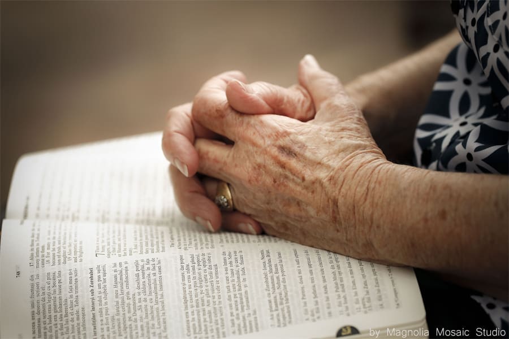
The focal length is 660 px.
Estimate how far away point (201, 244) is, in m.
0.365
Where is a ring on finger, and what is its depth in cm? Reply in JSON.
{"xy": [223, 197], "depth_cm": 39.1}
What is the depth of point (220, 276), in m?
0.347
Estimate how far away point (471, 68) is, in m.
0.383
